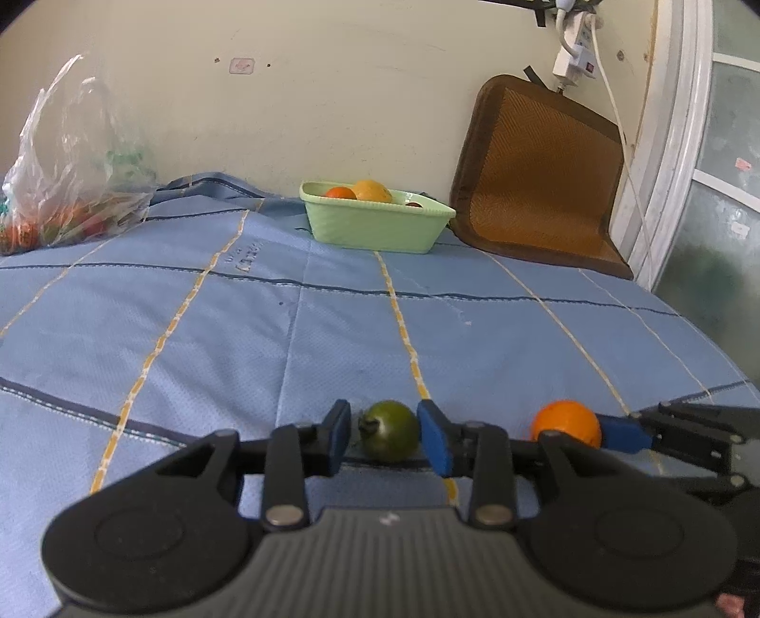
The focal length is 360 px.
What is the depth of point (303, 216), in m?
0.448
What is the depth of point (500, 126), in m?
0.459
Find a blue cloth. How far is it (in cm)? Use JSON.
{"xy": [280, 327], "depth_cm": 22.0}
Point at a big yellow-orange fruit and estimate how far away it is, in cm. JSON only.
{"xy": [368, 189], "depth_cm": 42.9}
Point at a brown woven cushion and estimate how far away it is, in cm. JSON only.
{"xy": [536, 178], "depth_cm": 52.4}
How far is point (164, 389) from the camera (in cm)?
15.3
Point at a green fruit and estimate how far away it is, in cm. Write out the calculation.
Position in the image: (389, 428)
Edge pixels: (383, 401), (396, 462)
Span in pixels = √((396 − 383)² + (462 − 401)²) = 62 px
True span ≈ 2.6 cm
Distance from the camera = focal length × true span ÷ span in pixels = 360 × 2.6 ÷ 62 = 15.1 cm
